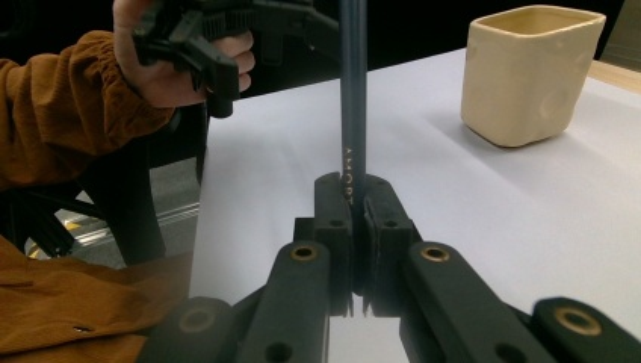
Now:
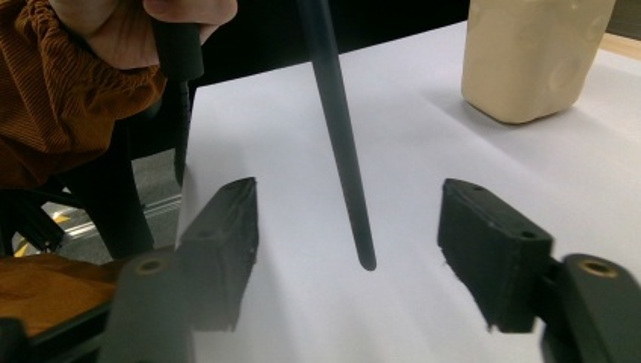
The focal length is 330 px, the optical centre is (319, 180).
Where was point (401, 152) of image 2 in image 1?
[403, 170]
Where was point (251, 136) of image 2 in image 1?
[264, 152]
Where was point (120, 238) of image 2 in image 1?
[134, 244]
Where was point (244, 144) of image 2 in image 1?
[256, 159]
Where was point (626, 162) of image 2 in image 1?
[610, 186]
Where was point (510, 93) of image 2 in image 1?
[504, 119]
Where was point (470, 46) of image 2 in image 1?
[468, 74]
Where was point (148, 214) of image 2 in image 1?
[160, 222]
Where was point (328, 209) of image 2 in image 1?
hidden
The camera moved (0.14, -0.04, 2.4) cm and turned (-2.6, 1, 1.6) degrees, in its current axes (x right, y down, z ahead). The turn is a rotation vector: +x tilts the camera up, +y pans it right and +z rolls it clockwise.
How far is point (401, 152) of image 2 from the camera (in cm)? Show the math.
Match in image 1: (403, 170)
Lens distortion: small
Corrected for the turn = (403, 170) rotated by (2.6, -1, -1.6) degrees = (397, 153)
Shift in x = 397 - 401 = -4 px, too small to triangulate
Depth by eye ≈ 30.2 cm
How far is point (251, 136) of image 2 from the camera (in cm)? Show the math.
Match in image 1: (264, 152)
Lens distortion: small
Corrected for the turn = (264, 152) rotated by (2.6, -1, -1.6) degrees = (257, 138)
Shift in x = 257 - 251 = 6 px, too small to triangulate
Depth by eye ≈ 37.3 cm
